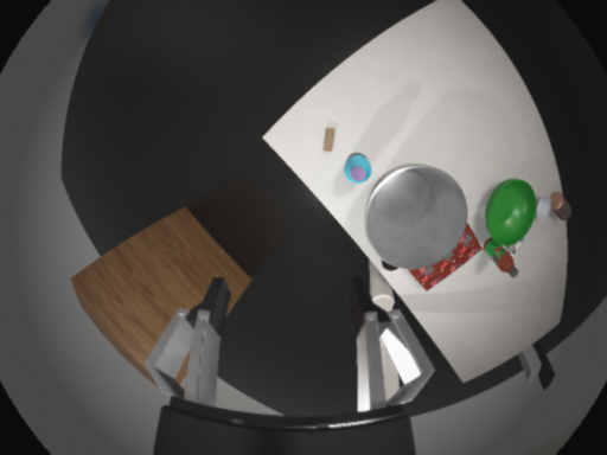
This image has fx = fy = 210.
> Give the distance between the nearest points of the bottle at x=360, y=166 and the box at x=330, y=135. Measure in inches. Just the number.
2
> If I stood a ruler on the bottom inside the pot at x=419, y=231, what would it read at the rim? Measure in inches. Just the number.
7
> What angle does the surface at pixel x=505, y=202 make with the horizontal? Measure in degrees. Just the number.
0
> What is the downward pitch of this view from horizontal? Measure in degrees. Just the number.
62
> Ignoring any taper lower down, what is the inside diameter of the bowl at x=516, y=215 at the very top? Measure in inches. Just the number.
8
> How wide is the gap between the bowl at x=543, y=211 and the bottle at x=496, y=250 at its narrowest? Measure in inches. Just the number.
8
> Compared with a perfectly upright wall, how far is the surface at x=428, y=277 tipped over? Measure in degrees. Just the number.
90
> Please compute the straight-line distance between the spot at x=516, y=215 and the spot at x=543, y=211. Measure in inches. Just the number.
6
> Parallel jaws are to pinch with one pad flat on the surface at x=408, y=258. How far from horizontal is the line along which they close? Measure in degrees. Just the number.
4
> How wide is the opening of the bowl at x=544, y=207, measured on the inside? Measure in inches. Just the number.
3
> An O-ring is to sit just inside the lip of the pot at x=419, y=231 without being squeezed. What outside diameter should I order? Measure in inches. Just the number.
9
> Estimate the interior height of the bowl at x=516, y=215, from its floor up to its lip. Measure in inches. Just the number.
3
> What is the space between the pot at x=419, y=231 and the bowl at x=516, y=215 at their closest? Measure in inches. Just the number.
6
